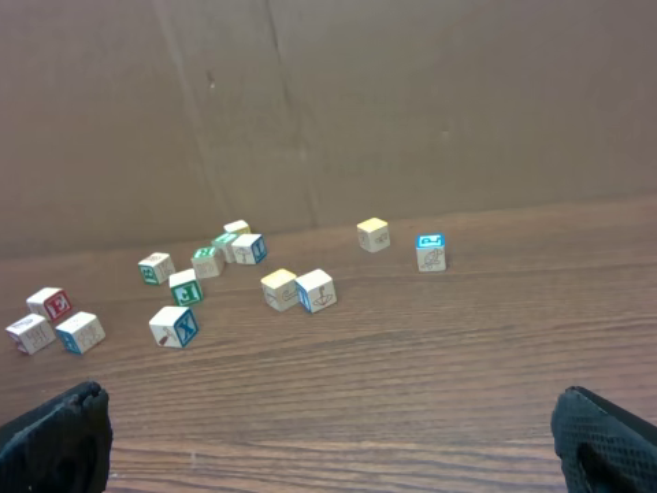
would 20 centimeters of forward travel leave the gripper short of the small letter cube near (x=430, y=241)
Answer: yes
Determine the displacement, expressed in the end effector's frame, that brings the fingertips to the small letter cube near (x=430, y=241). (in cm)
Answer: 9.3 centimeters right; 12.6 centimeters down; 36.9 centimeters forward
